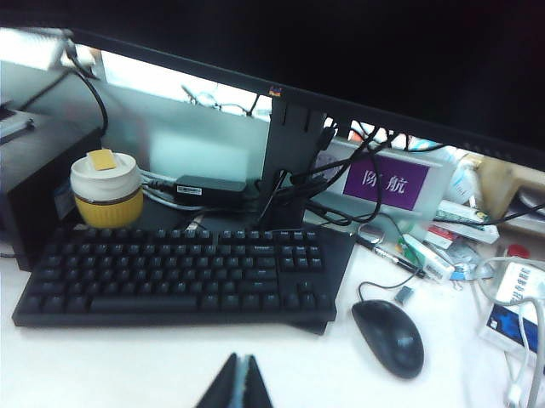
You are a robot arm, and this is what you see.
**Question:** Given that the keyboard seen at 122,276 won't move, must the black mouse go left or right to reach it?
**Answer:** left

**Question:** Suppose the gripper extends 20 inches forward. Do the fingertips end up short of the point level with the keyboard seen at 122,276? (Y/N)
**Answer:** N

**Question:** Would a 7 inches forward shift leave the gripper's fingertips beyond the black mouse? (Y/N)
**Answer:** N

